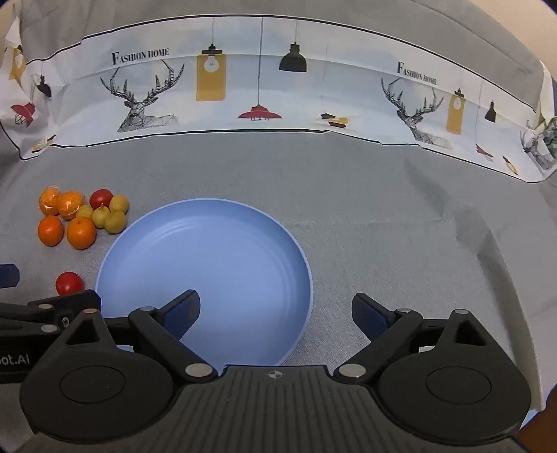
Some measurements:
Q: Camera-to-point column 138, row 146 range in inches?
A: 14.4 inches
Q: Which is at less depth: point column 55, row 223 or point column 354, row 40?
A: Point column 55, row 223
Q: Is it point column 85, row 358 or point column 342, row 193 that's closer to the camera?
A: Point column 85, row 358
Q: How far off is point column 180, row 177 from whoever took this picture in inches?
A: 13.0 inches
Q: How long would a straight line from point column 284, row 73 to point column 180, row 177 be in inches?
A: 12.6 inches
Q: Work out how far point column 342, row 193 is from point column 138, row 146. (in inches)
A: 12.9 inches
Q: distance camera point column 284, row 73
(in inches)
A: 18.1 inches
